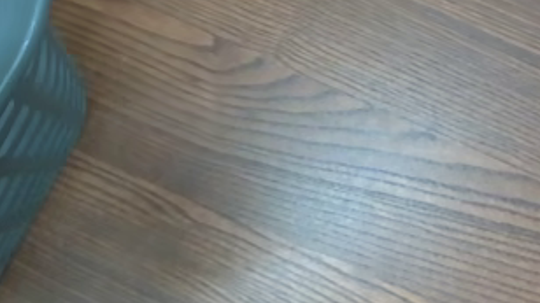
> Of the spot at <7, 218> and the spot at <190, 230>, which has the smaller depth?
The spot at <7, 218>.
> Report the depth value at the spot at <302, 6>. Report lengths in centimeters. Roughly is fine.
Approx. 45 centimetres.
> distance camera the spot at <272, 232>
Report lengths in centimeters. Roughly is fine.
Approx. 43 centimetres.
> The spot at <509, 18> to the spot at <149, 55>, how far? Report lengths in centimeters. Roughly is fine.
Approx. 28 centimetres.
> the depth at the spot at <293, 9>? Report lengths in centimeters. Roughly is fine.
Approx. 45 centimetres.
